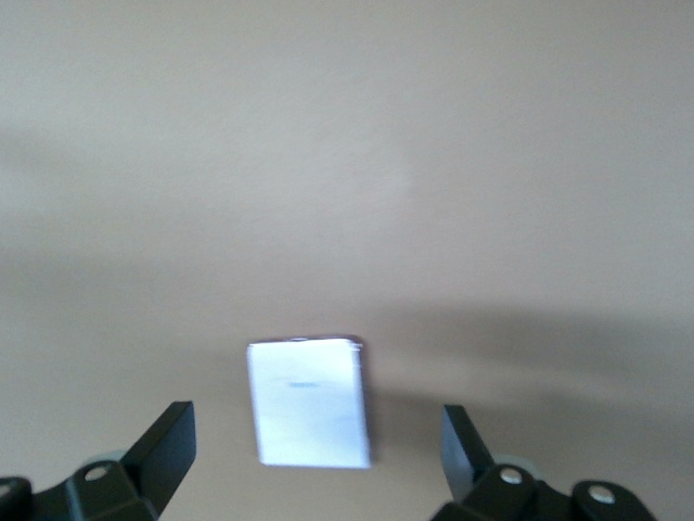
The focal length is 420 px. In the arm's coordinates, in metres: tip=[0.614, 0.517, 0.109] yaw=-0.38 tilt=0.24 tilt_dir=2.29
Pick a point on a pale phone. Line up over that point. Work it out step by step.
Pale phone: at (307, 385)
Going straight down, the gripper lands at: (369, 351)
Gap right in the image ≈ -0.038 m
Gap up in the image ≈ -0.021 m
Image right, in the arm's axes = (cos(yaw), sin(yaw)) = (cos(-0.38), sin(-0.38)) = (0.929, -0.371)
Image up, in the arm's axes = (-sin(yaw), cos(yaw)) = (0.371, 0.929)
Move = gap right × image right + gap up × image up = -0.038 × (0.929, -0.371) + (-0.021) × (0.371, 0.929) = (-0.043, -0.005) m
New position = tip + move = (0.614, 0.517) + (-0.043, -0.005) = (0.571, 0.512) m
Distance to move = √((-0.043)² + (-0.005)²) = 0.043 m
Lined up before the move (within 0.02 m)? 0.043 ≥ 0.02, so no
